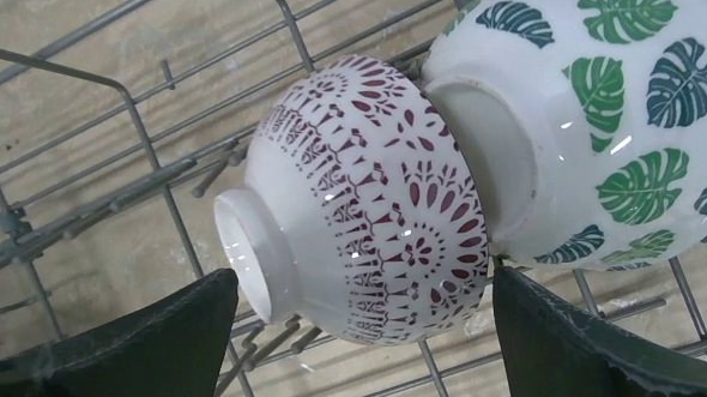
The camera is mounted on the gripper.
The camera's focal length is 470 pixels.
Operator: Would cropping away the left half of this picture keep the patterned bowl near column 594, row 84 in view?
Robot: yes
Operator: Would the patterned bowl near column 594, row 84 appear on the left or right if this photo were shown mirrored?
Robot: left
